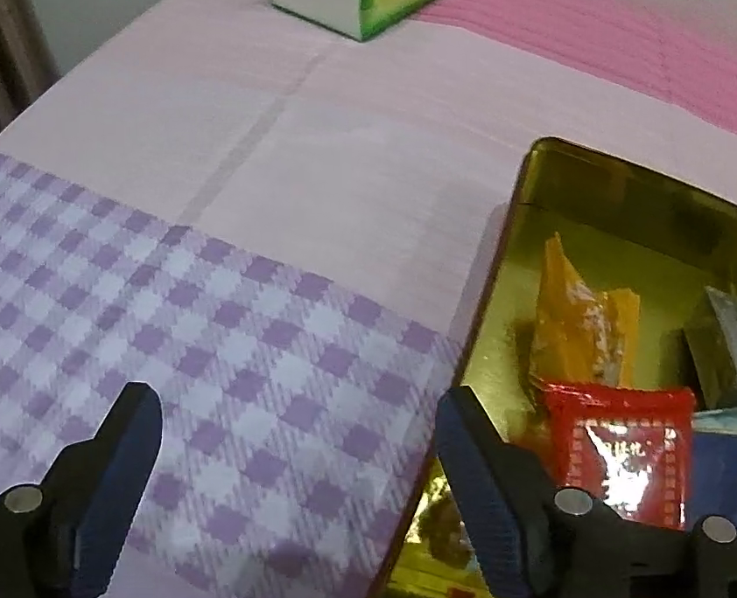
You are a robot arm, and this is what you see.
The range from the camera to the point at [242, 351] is 21.9 cm.
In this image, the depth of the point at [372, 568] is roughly 17.8 cm.
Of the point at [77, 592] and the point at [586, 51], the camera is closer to the point at [77, 592].
